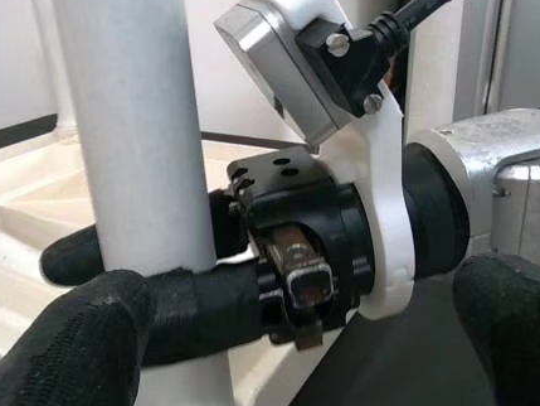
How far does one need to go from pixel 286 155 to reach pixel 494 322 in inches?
4.78

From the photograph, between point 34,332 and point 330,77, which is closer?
point 34,332

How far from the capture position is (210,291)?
14.9 centimetres

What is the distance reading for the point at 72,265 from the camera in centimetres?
18.7

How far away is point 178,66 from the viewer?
146 mm

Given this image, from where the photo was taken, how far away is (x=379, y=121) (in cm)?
14.6

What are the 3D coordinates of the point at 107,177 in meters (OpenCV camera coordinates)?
(-0.048, -0.007, 0.151)

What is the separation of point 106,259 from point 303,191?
6.7 cm

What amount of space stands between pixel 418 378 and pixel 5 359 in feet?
0.918

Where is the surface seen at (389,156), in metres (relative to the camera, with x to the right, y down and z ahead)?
(0.035, -0.013, 0.152)

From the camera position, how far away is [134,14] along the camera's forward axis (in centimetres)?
13.6

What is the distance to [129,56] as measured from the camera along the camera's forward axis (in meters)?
0.139

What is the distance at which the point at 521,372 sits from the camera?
0.075 m

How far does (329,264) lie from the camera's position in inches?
6.12

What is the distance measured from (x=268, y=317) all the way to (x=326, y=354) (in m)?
0.188

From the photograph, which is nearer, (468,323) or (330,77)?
(468,323)

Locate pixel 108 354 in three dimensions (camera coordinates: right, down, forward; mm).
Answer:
(-24, 23, 75)

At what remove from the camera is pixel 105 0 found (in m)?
0.134

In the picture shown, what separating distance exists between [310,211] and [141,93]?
60mm

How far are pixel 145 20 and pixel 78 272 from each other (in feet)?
0.317

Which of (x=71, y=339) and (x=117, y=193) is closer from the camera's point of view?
(x=71, y=339)
